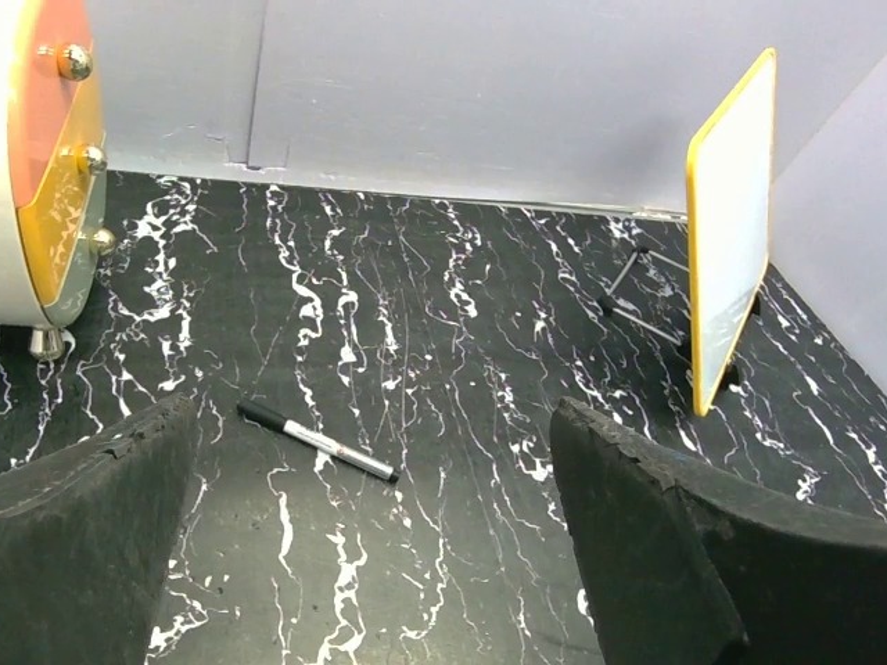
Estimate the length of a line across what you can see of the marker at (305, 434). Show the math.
Real size ≈ 14.1 cm
Endpoints: (239, 404), (399, 478)
Apparent size = sqrt((399 - 239)^2 + (478 - 404)^2) = 176 px
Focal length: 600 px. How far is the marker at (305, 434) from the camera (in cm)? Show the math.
Distance from the camera = focal length * real size / apparent size = 600 * 14.1 / 176 = 48.1 cm
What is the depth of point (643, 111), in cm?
76.1
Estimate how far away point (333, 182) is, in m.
0.724
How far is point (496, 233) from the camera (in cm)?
74.5
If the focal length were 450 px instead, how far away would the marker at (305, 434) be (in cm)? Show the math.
Distance from the camera = focal length * real size / apparent size = 450 * 14.1 / 176 = 36.1 cm
